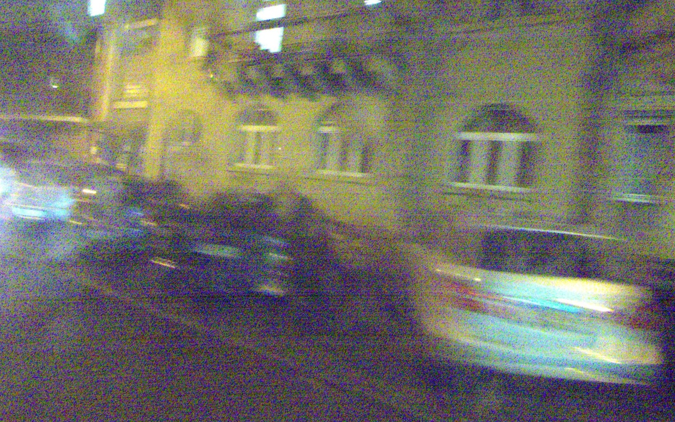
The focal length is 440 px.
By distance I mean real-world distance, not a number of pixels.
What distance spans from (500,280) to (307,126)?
9.67m

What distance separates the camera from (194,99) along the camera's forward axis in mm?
16050

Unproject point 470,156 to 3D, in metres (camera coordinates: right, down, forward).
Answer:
(3.31, -1.30, 10.84)

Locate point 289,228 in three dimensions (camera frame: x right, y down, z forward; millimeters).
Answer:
(-586, 202, 5464)

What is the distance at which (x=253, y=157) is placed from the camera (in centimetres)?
1413

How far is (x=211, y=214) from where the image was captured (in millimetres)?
5269

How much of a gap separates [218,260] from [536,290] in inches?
136

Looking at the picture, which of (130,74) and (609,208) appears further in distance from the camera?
(130,74)

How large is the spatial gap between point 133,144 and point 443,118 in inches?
617

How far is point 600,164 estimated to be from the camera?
334 inches

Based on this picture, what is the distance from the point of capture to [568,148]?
8.85m

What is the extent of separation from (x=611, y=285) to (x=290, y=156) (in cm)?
1022

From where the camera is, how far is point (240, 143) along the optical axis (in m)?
14.6

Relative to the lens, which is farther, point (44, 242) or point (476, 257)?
point (44, 242)

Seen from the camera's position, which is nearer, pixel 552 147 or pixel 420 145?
pixel 552 147

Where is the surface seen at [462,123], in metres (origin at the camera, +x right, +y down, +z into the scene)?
(3.02, -2.02, 10.46)

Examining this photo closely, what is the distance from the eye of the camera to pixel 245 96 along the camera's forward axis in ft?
45.7

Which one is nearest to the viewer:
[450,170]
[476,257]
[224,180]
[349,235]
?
[476,257]

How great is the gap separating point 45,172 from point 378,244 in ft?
23.8

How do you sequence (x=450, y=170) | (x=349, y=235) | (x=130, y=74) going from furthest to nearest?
(x=130, y=74), (x=349, y=235), (x=450, y=170)

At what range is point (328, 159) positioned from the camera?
12.3 meters

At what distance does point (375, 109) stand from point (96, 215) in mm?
6700

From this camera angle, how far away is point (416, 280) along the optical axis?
4.75 meters
